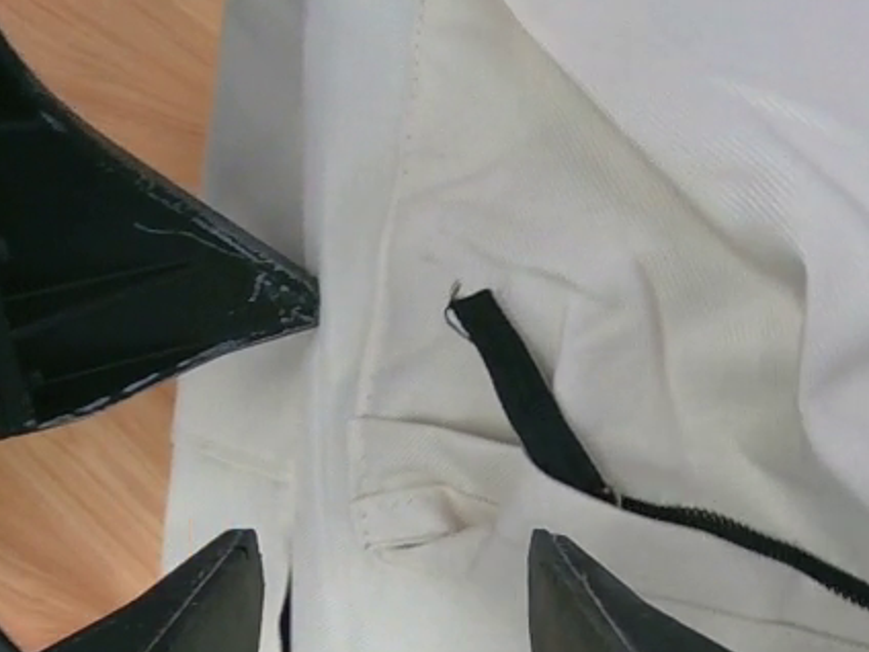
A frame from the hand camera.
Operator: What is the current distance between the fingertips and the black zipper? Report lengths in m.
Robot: 0.071
